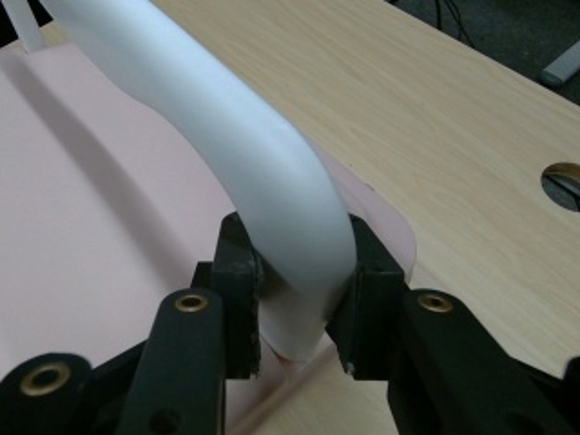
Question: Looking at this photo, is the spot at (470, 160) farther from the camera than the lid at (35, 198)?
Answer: Yes

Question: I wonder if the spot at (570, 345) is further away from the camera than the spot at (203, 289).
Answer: Yes

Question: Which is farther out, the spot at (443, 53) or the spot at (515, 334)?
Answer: I think the spot at (443, 53).

